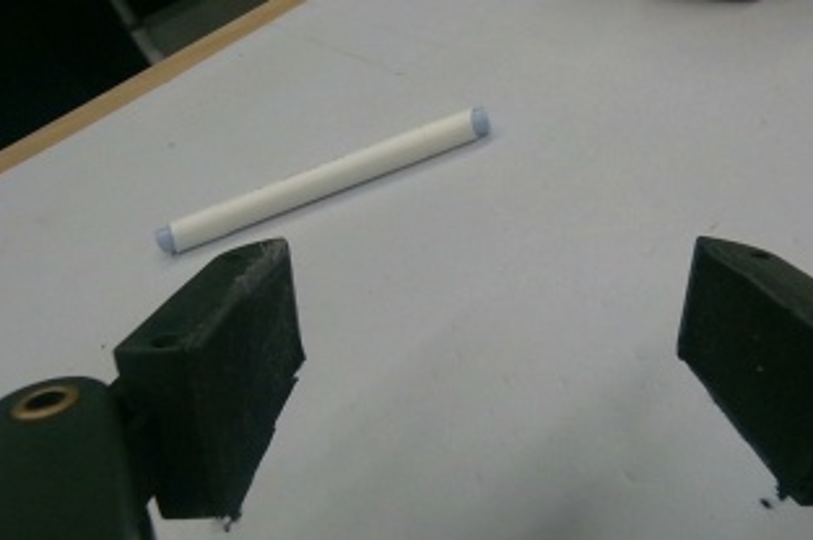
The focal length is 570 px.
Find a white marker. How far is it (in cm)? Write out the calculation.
Pixel: (427, 141)
Edges: (158, 243), (486, 119)
Apparent size = sqrt((486 - 158)^2 + (243 - 119)^2) = 351 px
Actual size ≈ 14.6 cm
Depth = focal length * actual size / apparent size = 570 * 14.6 / 351 = 23.7 cm
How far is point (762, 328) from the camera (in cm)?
8.5
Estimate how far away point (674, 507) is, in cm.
13.4
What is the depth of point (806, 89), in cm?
22.0
